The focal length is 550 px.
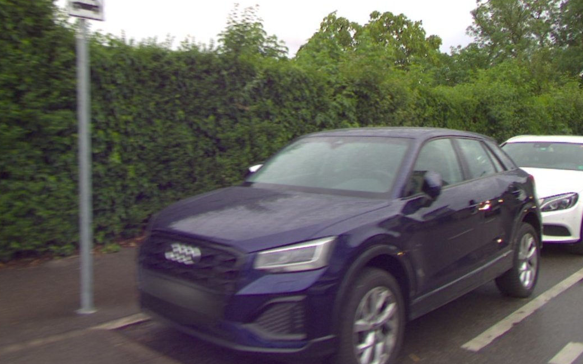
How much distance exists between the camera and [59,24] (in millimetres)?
5504

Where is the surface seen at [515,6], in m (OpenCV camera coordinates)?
(17.67, -13.56, 45.91)

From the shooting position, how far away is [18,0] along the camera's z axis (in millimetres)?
5199

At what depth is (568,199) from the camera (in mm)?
7311

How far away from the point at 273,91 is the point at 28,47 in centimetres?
401

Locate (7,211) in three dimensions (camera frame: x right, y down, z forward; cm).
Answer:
(-289, 31, 540)

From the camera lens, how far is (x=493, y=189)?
4783 millimetres

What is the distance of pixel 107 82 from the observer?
20.2ft

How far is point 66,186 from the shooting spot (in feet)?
19.1

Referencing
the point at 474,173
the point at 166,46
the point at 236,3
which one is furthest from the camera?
the point at 236,3

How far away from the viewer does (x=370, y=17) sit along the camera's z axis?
3397 centimetres

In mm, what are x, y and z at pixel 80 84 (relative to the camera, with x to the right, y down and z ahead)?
(-2333, -1028, 5834)

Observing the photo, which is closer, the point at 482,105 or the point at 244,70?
the point at 244,70

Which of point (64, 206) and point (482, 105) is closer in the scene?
point (64, 206)

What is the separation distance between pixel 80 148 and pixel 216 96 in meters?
2.12

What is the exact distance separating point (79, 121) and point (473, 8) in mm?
46860

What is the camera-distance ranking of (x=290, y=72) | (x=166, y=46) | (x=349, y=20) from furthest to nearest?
1. (x=349, y=20)
2. (x=290, y=72)
3. (x=166, y=46)

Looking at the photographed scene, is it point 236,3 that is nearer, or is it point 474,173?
point 474,173

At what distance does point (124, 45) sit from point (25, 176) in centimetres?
196

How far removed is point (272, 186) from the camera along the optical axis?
4.38m

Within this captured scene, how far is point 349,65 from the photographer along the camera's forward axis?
10.4 meters

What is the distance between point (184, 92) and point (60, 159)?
198cm

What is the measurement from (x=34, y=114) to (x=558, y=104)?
18416 mm
